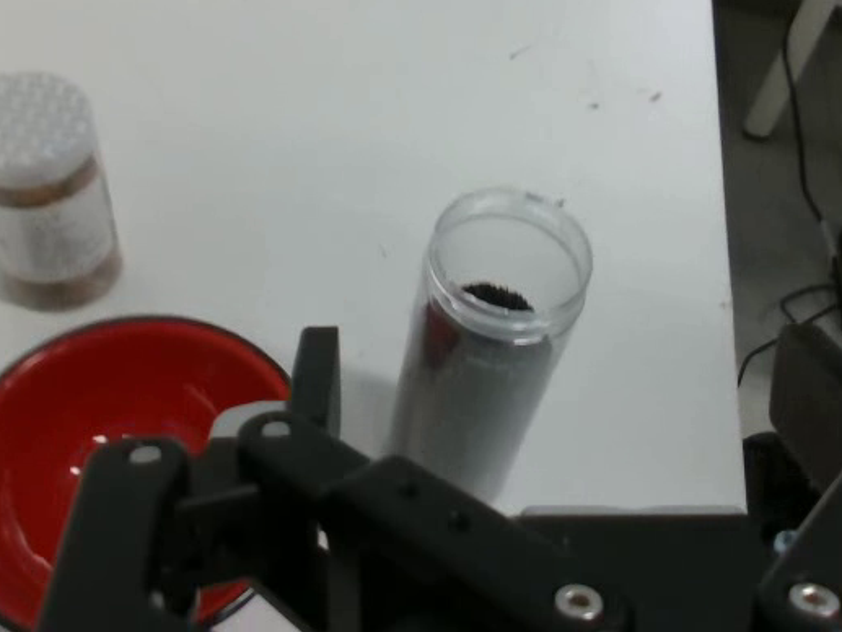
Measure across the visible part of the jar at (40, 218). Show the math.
True size ≈ 12.8 cm
Opposite edges: (10, 73), (59, 309)
Apparent size = sqrt((59 - 10)^2 + (309 - 73)^2) = 241 px
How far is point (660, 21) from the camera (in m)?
0.749
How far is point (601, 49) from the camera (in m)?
0.722
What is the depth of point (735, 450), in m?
0.526
